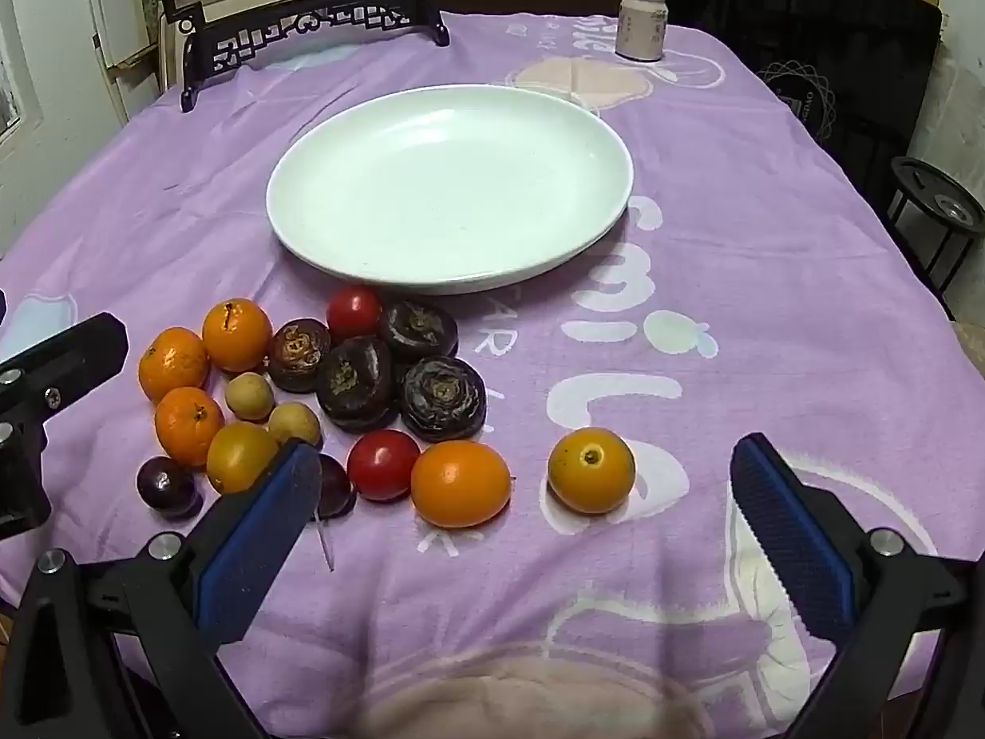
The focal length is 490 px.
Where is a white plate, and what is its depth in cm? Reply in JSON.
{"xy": [445, 187], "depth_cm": 34.8}
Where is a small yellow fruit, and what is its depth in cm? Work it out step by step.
Location: (591, 464)
Opposite edges: (548, 471), (634, 471)
Apparent size = 634 - 548 = 86 px
Actual size ≈ 3.4 cm
Depth = focal length × actual size / apparent size = 490 × 3.4 / 86 = 19.4 cm
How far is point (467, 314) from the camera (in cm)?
27.1
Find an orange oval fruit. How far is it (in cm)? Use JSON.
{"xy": [462, 483], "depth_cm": 17.7}
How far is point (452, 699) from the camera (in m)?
0.13
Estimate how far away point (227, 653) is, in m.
0.13
